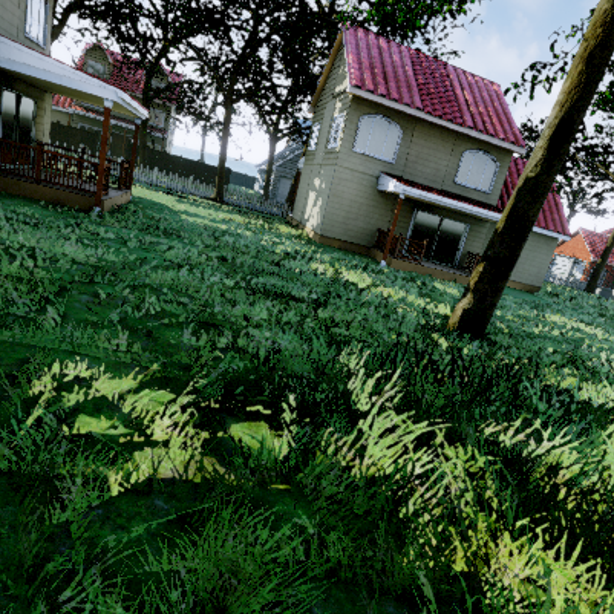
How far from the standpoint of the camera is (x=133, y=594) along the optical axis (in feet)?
7.66

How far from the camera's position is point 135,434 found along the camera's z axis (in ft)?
11.7

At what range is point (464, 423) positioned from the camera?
4784mm

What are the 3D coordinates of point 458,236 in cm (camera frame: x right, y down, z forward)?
(734, -333, 2328)

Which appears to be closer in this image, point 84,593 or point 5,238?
point 84,593

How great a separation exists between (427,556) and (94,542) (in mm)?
1843

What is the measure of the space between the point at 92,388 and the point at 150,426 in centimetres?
58

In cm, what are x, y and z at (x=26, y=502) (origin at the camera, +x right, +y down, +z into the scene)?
(-147, 105, 267)

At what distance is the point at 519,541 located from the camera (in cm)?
308

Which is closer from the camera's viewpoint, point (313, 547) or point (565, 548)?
point (313, 547)

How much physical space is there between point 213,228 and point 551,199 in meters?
18.8

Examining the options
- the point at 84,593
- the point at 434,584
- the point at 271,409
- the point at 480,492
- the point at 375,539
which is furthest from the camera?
the point at 271,409

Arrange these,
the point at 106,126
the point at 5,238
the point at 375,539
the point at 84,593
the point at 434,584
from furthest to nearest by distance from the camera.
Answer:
the point at 106,126, the point at 5,238, the point at 375,539, the point at 434,584, the point at 84,593

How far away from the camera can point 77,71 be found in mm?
13123

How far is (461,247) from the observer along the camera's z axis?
23.4 metres

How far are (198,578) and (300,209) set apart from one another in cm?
2583

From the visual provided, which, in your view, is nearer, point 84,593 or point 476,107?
point 84,593

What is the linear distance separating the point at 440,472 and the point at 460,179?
21.1 meters

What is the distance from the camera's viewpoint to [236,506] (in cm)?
294

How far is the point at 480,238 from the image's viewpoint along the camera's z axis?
23472mm

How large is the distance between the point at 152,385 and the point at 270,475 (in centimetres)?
164

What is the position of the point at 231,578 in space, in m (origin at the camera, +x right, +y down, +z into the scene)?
(-0.37, 1.36, 2.39)

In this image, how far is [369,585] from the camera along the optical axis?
2648 mm
